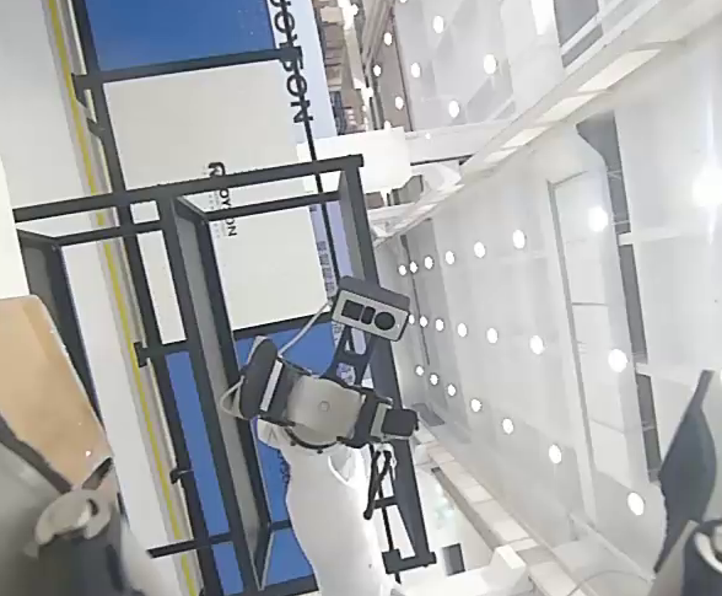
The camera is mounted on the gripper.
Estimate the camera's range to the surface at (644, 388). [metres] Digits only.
5.188

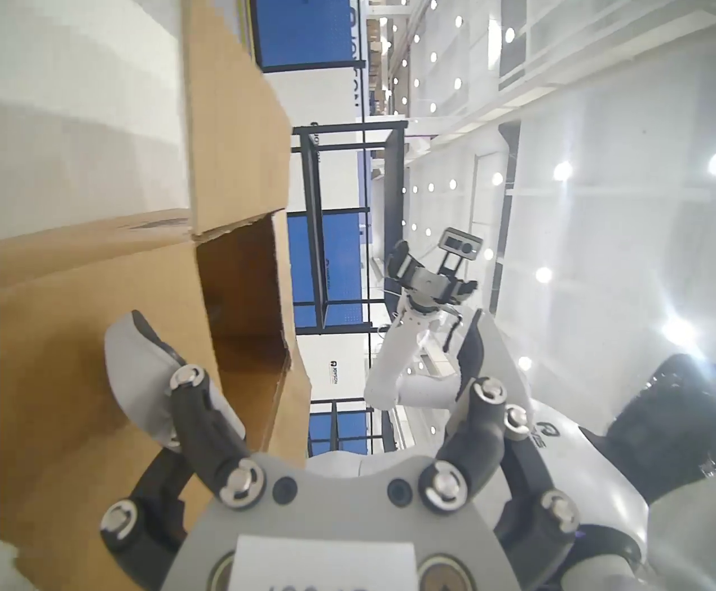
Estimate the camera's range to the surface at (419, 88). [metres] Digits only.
5.409

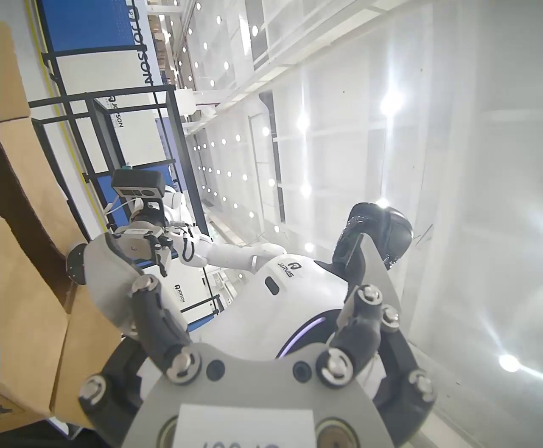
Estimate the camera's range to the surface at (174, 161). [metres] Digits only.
2.868

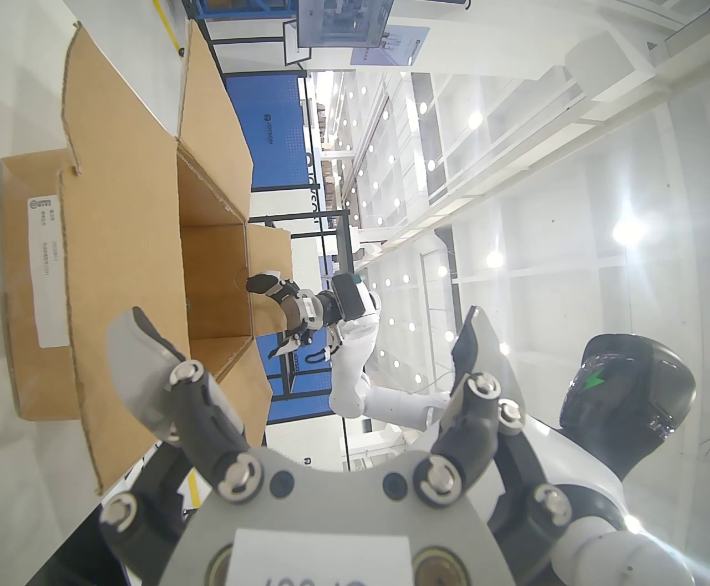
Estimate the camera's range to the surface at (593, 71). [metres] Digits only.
2.538

